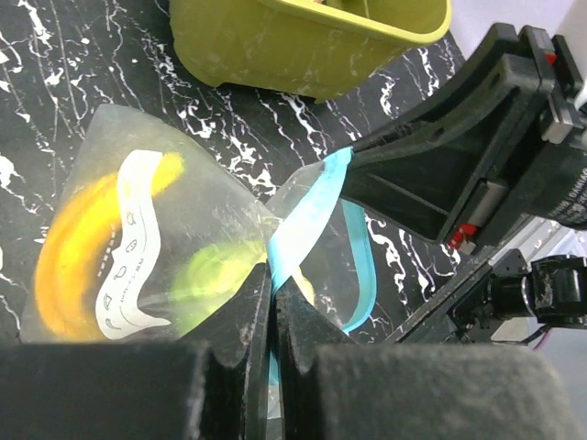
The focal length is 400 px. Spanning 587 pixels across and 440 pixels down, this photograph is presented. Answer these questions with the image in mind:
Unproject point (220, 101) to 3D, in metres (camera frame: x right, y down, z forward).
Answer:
(-0.084, -0.135, 0.451)

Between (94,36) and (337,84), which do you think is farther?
(337,84)

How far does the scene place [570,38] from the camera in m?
0.17

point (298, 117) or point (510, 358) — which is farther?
point (298, 117)

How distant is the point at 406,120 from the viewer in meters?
0.22

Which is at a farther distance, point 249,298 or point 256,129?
point 256,129

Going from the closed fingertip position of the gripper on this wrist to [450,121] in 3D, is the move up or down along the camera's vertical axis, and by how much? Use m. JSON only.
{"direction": "up", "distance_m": 0.066}

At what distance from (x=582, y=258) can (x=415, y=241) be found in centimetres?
19.1

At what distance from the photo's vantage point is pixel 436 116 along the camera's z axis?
0.21 meters

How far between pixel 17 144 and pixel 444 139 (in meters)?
0.35

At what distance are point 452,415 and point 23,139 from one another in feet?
1.35

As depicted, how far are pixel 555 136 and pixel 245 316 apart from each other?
5.47 inches

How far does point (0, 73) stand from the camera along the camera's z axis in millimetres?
345

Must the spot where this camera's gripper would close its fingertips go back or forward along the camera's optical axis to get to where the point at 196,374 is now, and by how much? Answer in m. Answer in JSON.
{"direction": "back", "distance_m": 0.113}

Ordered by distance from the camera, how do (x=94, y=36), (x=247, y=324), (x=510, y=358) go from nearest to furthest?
1. (x=510, y=358)
2. (x=247, y=324)
3. (x=94, y=36)

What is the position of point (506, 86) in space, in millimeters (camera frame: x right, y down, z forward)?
(84, -52, 158)

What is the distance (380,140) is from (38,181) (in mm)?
299

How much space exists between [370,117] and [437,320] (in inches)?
11.48

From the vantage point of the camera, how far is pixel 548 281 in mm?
499

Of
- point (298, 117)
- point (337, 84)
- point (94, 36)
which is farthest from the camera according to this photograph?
point (298, 117)

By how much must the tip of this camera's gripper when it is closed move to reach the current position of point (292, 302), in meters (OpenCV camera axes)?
(0.007, 0.001, -0.046)

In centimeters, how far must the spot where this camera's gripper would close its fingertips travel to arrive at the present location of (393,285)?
39.3

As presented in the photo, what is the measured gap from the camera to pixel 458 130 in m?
0.18

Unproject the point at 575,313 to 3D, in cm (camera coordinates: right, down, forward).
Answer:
(32.9, 11.0, 46.9)

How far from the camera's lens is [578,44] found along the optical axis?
0.16 meters

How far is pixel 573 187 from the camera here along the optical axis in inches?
7.18

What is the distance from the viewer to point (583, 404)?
0.65 m
